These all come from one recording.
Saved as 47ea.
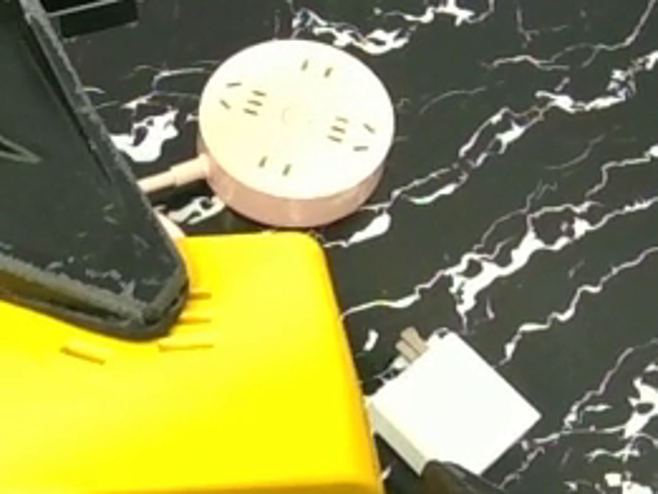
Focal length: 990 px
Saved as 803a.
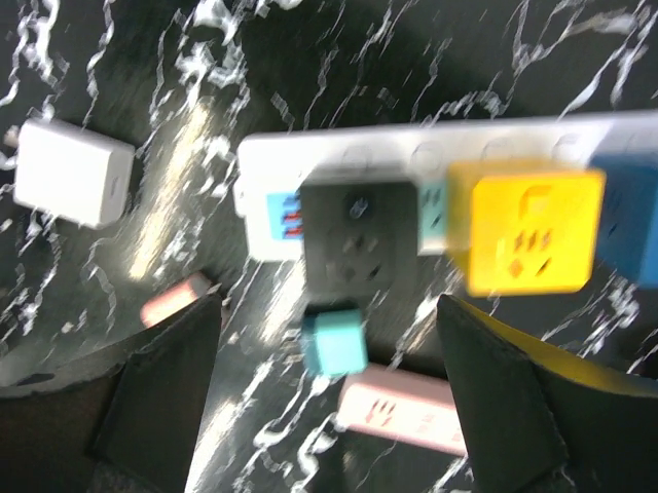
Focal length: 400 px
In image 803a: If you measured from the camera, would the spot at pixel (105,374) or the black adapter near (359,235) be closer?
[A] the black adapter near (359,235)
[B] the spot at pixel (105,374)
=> B
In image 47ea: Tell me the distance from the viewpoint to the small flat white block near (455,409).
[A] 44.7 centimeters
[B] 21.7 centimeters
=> A
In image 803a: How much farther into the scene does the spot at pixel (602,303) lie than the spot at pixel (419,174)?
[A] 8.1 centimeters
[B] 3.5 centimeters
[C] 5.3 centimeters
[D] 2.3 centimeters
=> C
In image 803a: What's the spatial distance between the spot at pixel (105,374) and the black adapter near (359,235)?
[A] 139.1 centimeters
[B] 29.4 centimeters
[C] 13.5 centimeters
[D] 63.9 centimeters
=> C
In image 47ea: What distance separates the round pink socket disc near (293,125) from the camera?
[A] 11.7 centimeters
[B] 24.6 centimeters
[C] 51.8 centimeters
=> C
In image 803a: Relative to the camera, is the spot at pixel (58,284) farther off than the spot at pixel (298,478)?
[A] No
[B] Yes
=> A
